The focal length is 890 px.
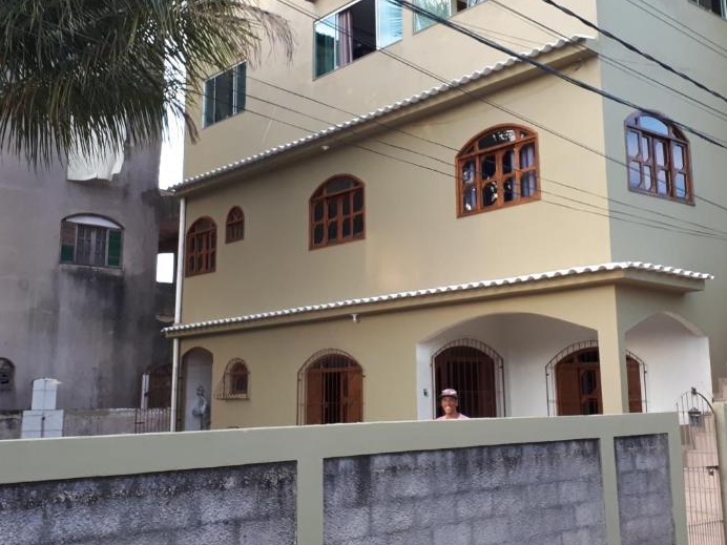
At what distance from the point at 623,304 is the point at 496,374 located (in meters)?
3.75

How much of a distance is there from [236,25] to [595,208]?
16.3 ft

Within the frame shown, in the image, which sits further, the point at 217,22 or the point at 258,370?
the point at 258,370

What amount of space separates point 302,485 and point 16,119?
221 inches

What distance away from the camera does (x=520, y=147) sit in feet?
40.1

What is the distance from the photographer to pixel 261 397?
635 inches

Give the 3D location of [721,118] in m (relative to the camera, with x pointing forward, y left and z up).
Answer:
(13.19, -5.39, 2.32)

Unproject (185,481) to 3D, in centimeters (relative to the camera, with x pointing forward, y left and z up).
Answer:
(524, 103, -121)

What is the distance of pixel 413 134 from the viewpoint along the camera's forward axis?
13.7 meters

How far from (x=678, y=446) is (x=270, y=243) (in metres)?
9.34

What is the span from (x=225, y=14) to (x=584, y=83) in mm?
4662

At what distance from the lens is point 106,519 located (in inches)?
194

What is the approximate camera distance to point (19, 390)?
1789 cm

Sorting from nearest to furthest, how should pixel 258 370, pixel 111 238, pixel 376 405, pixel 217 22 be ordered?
pixel 217 22 → pixel 376 405 → pixel 258 370 → pixel 111 238

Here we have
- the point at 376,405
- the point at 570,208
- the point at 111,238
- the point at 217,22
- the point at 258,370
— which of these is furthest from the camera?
the point at 111,238

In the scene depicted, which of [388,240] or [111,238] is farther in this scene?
[111,238]

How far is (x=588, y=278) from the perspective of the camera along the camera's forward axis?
10.9 meters

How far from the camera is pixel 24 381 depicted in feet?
59.0

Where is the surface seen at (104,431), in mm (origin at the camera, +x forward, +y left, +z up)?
(16763, 4796, -2927)

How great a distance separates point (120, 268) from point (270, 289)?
498cm

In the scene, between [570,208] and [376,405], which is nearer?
[570,208]

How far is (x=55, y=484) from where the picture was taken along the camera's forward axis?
476 centimetres

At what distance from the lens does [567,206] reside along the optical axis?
11482 mm
